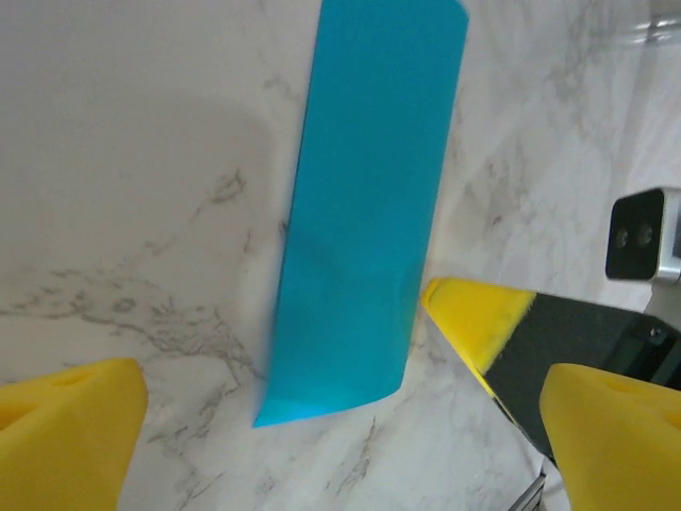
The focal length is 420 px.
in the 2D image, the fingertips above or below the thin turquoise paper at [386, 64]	Below.
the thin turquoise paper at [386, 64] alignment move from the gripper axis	Right: 1.7 centimeters; up: 5.6 centimeters.
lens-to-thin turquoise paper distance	17.3 centimeters.
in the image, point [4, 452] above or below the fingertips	Below.
